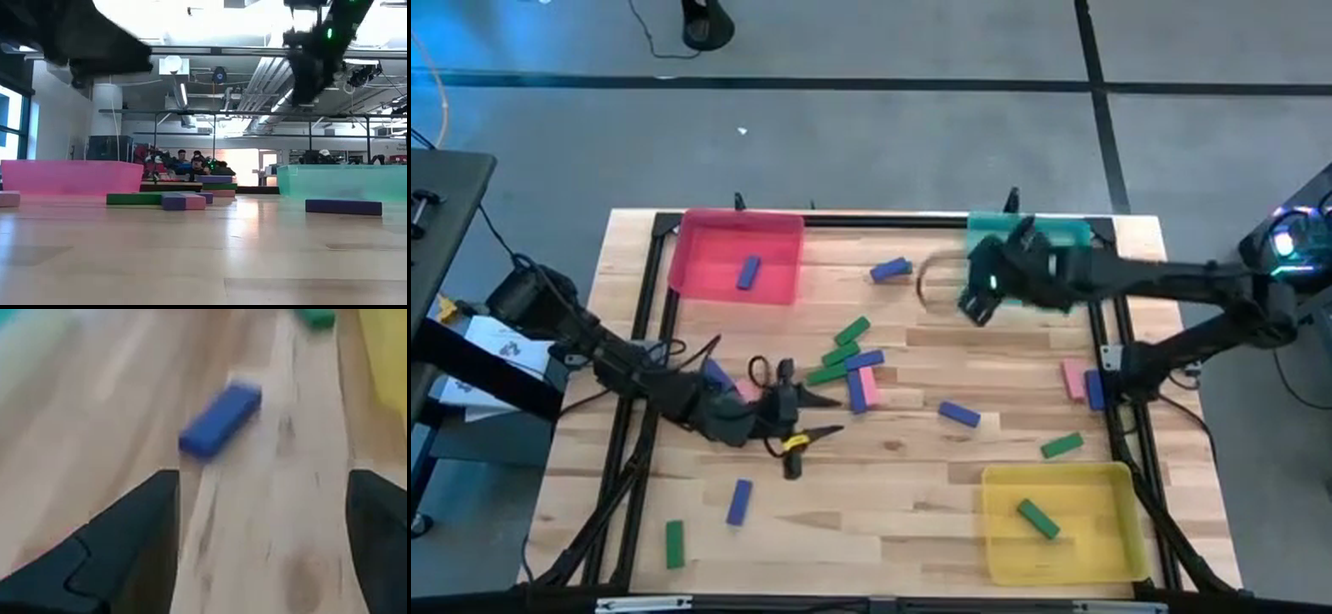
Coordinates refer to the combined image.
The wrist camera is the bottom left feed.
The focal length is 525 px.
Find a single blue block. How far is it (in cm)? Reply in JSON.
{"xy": [218, 417], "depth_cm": 35.5}
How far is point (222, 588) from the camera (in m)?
0.26
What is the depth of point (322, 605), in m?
0.26
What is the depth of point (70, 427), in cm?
37.2
